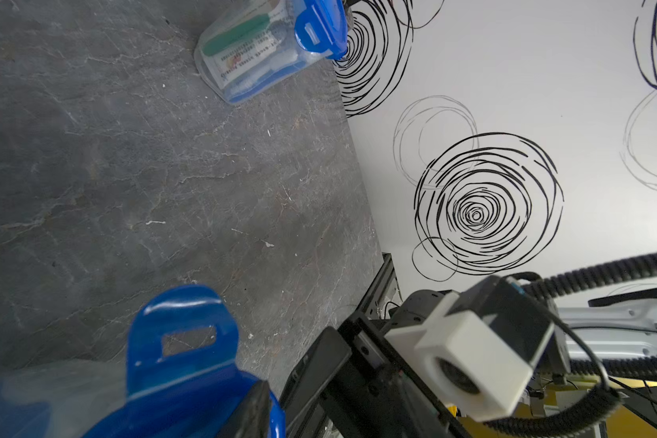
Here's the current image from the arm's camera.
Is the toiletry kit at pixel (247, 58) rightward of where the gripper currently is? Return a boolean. False
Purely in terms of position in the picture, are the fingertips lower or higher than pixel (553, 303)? Lower
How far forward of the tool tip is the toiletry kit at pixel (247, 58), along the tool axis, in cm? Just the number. 24.5
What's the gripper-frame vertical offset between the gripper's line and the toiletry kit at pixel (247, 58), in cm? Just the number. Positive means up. +11.7
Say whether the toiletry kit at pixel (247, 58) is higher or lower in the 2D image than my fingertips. Higher
